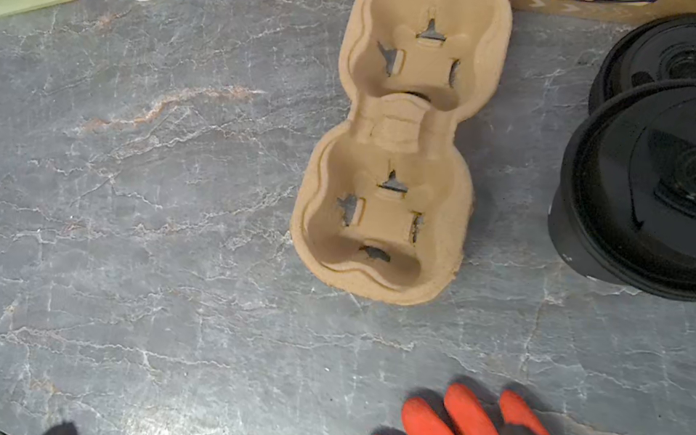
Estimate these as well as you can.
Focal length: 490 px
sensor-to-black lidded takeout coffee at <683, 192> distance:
8.4 inches
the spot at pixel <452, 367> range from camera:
13.0 inches
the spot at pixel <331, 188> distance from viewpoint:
13.0 inches
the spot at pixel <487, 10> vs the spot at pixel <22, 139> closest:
The spot at pixel <487, 10>
